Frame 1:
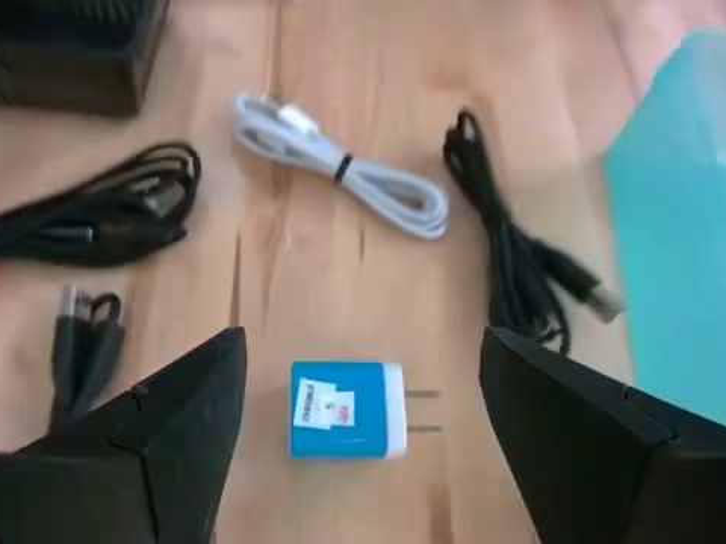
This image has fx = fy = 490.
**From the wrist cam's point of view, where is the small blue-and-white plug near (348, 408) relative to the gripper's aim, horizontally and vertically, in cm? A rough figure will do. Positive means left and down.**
[0, 4]

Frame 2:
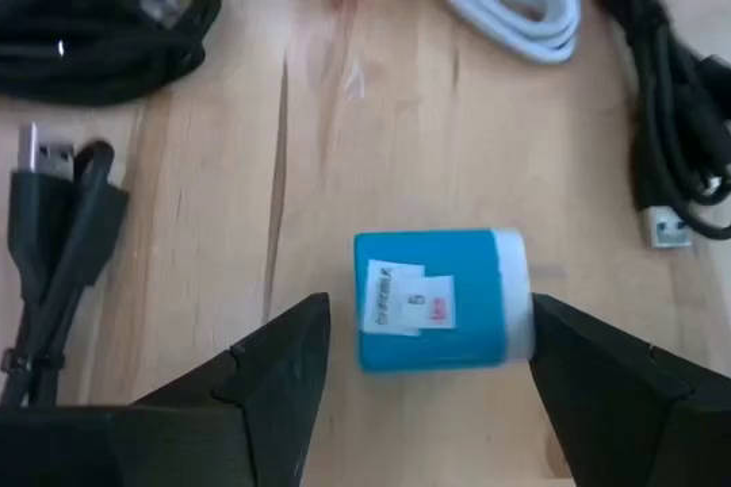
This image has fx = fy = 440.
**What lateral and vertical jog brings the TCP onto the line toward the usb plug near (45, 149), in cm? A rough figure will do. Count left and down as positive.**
[10, -4]

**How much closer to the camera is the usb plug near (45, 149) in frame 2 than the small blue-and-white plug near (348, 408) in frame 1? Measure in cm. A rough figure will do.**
5

